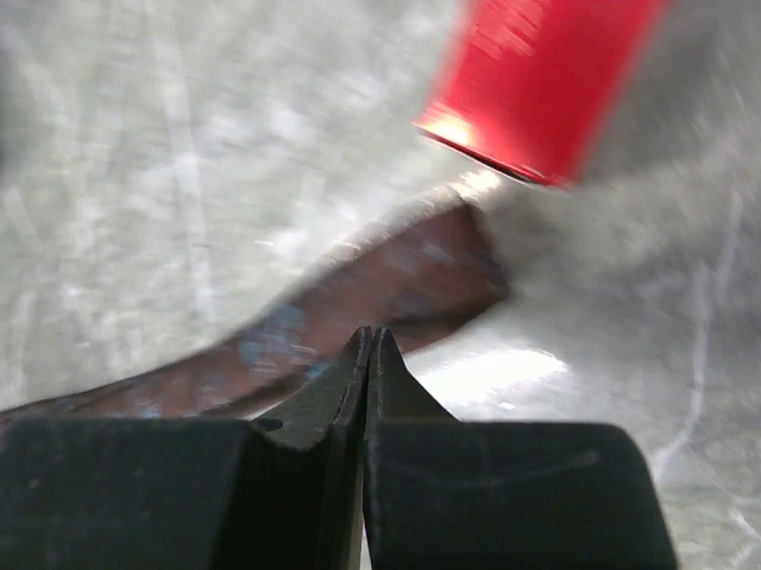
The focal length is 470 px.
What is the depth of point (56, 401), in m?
0.373
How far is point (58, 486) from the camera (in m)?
0.031
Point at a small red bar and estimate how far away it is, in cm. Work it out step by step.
Location: (529, 83)
Edges: (463, 26), (613, 99)
Span in pixels = sqrt((613 - 463)^2 + (99 - 26)^2) = 167 px
Actual span: about 4.0 cm
Depth = focal length * actual span / span in pixels = 470 * 4.0 / 167 = 11.3 cm
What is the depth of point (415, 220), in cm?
18.6
